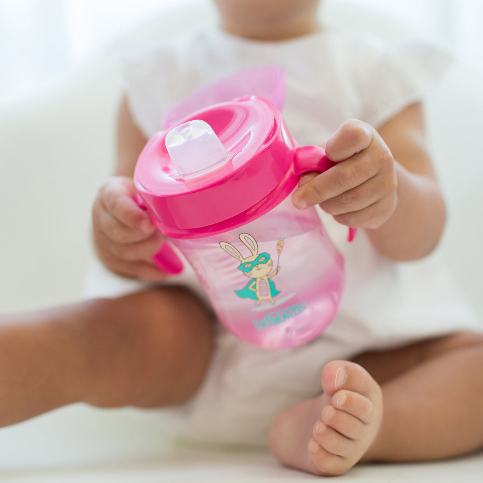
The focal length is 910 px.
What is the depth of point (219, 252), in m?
0.454
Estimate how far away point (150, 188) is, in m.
0.437
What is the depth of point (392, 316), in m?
0.589
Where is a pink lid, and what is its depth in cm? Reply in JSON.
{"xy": [224, 181], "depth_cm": 41.4}
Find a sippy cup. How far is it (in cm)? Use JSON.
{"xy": [244, 221], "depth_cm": 42.4}
